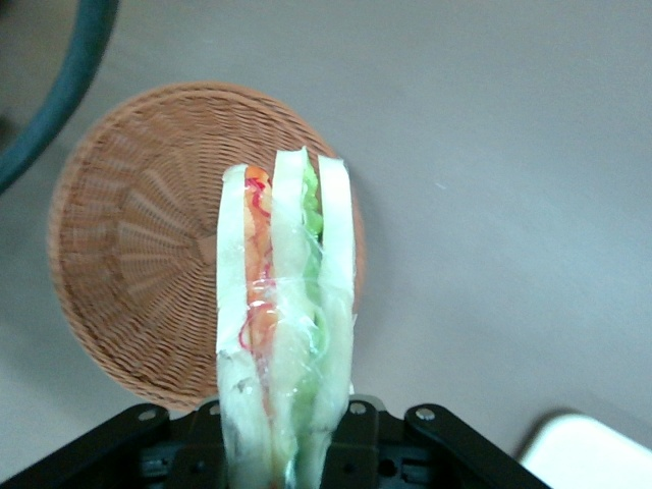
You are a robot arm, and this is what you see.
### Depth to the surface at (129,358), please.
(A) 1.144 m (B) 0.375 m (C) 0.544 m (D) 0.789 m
B

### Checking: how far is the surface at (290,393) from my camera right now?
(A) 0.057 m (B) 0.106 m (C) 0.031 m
B

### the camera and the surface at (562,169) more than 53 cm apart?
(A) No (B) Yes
A

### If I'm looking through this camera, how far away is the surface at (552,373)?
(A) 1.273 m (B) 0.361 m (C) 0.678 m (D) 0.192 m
B

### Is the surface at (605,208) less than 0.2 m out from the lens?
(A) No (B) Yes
A

